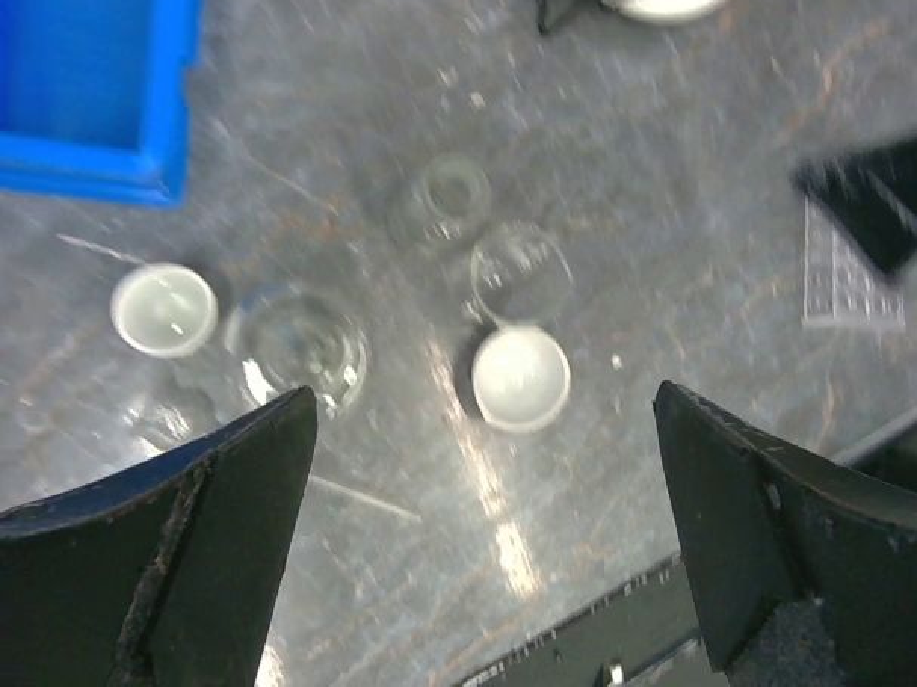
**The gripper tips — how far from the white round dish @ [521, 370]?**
0.233 m

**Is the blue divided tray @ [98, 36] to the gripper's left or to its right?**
left

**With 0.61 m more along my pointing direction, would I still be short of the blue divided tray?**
no

